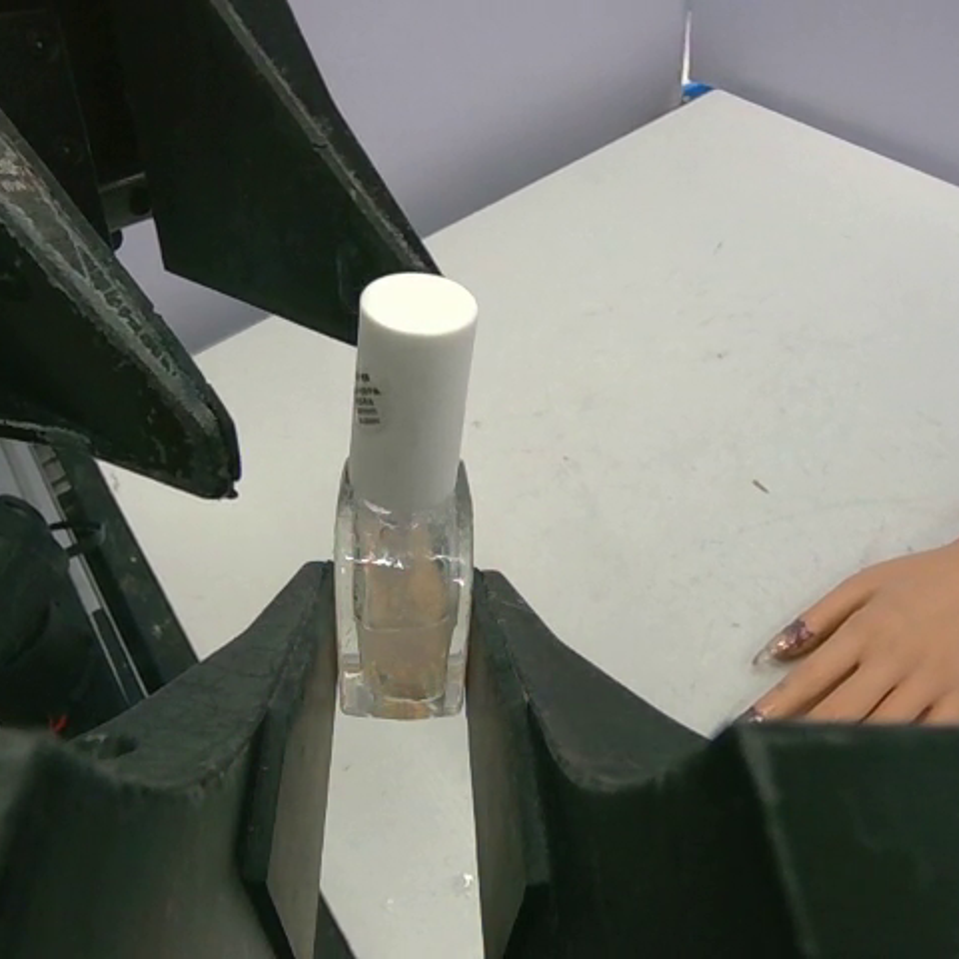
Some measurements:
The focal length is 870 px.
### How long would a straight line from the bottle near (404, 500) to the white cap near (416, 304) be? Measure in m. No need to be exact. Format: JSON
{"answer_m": 0.03}

